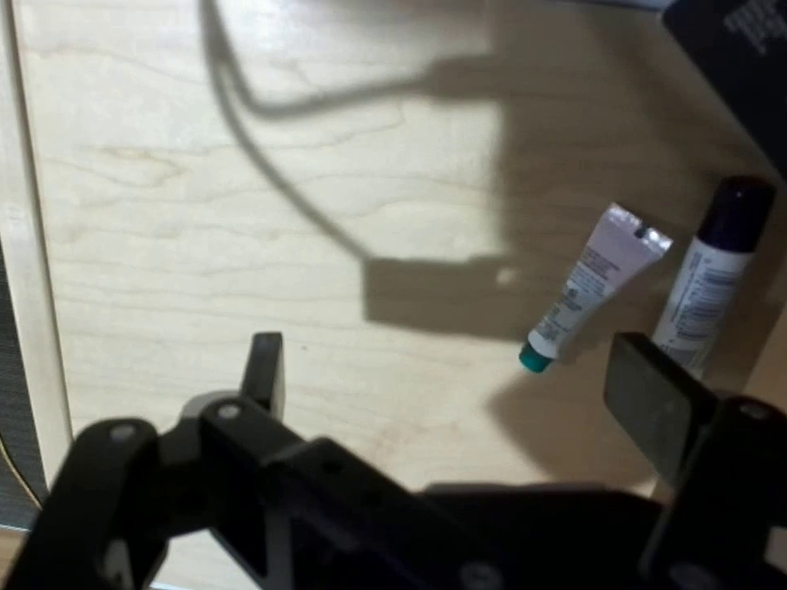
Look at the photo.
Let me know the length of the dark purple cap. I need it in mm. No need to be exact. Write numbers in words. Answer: Twenty-four millimetres.
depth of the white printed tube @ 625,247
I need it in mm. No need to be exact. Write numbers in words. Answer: Two hundred ten millimetres.
